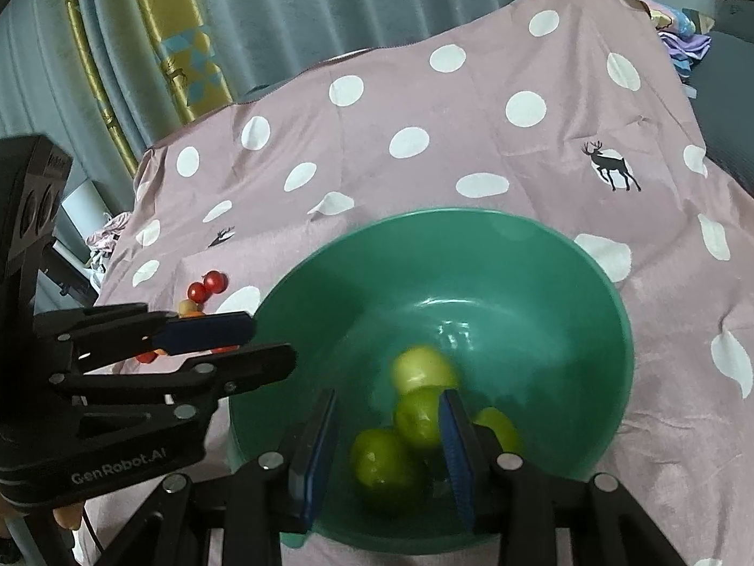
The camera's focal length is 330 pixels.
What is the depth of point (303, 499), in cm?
6.8
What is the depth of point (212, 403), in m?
0.099
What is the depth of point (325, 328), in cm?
23.4
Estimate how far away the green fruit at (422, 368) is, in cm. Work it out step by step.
Physical size: about 3.4 cm
Opposite edges: (391, 372), (450, 365)
Apparent size = sqrt((450 - 391)^2 + (372 - 365)^2) = 59 px
Depth = focal length * physical size / apparent size = 330 * 3.4 / 59 = 19.0 cm
